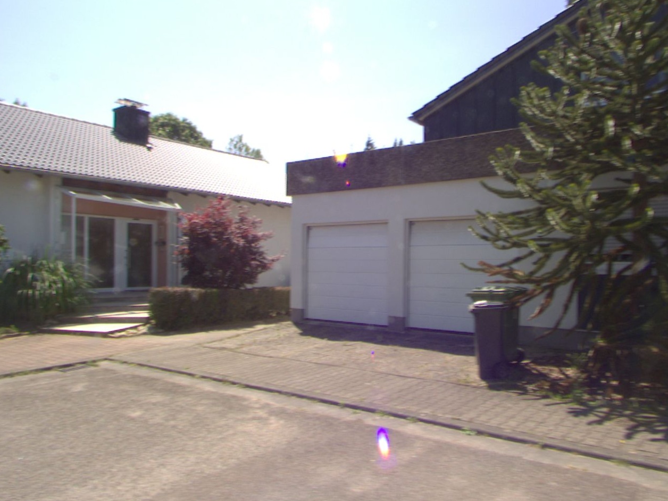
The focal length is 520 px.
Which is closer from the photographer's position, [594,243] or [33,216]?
[594,243]

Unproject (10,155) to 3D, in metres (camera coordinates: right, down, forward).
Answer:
(-7.87, -2.23, 13.13)

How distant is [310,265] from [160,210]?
21.7 feet

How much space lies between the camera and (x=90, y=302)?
12945mm

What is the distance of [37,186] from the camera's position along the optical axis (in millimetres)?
13649

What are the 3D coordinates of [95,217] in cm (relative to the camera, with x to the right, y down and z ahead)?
(-663, -88, 1490)

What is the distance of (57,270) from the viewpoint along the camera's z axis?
12084 millimetres

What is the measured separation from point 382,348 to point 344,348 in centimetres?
65

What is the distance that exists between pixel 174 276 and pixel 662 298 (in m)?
13.4

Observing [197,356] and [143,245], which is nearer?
[197,356]

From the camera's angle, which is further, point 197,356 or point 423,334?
point 423,334

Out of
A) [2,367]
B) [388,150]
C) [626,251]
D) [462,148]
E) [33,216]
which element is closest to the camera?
[626,251]

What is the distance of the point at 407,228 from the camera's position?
10.4m

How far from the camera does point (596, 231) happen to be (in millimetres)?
5736

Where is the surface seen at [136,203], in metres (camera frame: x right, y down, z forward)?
(-5.14, -1.17, 13.91)

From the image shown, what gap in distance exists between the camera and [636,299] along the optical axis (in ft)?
20.4

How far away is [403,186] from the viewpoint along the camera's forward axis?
34.1ft

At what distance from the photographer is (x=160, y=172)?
17.0m

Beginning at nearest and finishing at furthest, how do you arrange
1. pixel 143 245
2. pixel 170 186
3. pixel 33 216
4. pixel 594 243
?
pixel 594 243 → pixel 33 216 → pixel 170 186 → pixel 143 245

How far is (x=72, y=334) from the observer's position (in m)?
10.9

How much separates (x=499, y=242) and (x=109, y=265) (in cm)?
1418

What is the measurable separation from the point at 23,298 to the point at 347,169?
7.62 m

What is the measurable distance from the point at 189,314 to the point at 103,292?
4.08 m
